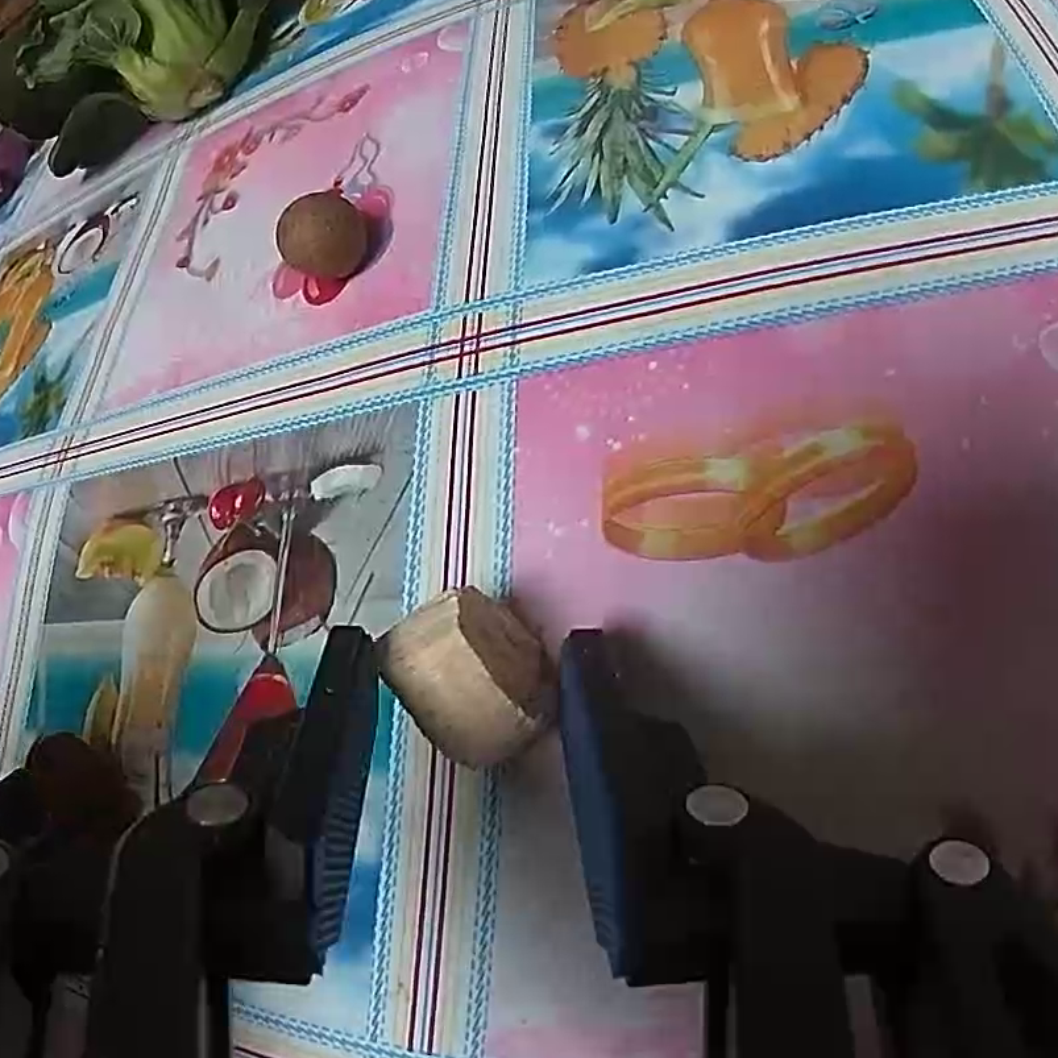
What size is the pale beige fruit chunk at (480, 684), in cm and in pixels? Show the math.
Real size ~ 2.7 cm
Endpoints: (423, 605), (527, 748)
Apparent size = sqrt((527 - 423)**2 + (748 - 605)**2) = 177 px
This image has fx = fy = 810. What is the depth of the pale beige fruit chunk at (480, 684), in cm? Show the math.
Depth = focal length * real size / apparent size = 810 * 2.7 / 177 = 12.4 cm
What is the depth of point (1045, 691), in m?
0.090
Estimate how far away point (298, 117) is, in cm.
26.1
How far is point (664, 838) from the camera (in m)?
0.076
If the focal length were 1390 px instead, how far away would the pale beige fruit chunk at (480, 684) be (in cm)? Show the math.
Depth = focal length * real size / apparent size = 1390 * 2.7 / 177 = 21.2 cm
